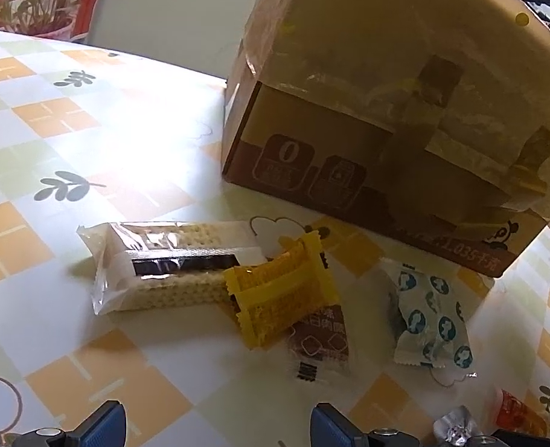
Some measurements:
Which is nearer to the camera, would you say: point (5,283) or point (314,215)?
point (5,283)
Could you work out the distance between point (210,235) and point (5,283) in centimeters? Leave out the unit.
11.4
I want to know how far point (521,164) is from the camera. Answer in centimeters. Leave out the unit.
32.0
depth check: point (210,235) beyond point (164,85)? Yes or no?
no
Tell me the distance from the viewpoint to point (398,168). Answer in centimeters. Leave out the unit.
32.4
